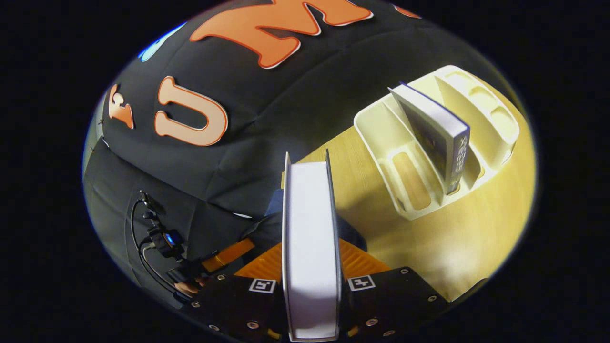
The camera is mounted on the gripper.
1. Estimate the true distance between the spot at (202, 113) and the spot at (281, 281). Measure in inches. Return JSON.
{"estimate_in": 19.3}
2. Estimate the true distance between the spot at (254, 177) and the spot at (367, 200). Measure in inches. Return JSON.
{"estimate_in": 22.1}
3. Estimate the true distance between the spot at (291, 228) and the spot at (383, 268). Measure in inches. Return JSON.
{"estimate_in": 3.1}
